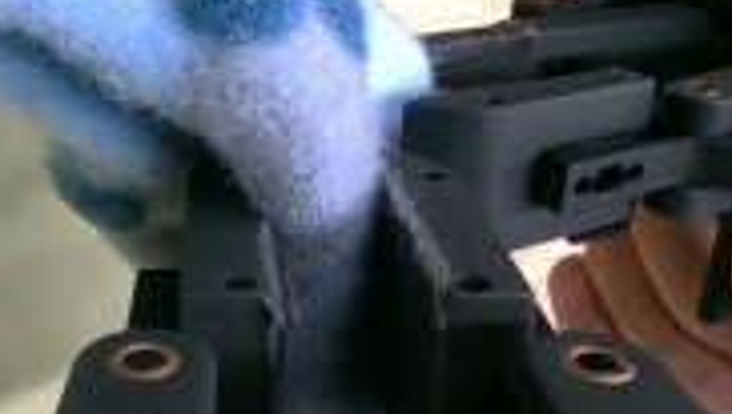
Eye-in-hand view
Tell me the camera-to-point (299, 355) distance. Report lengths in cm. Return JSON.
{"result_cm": 8.3}

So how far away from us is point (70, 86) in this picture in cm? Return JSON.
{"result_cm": 8.0}

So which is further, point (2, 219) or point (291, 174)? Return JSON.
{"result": "point (2, 219)"}

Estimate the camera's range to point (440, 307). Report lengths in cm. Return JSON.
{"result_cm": 6.9}

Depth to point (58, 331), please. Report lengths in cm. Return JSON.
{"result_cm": 19.4}

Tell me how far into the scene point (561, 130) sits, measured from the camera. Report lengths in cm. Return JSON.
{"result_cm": 13.6}

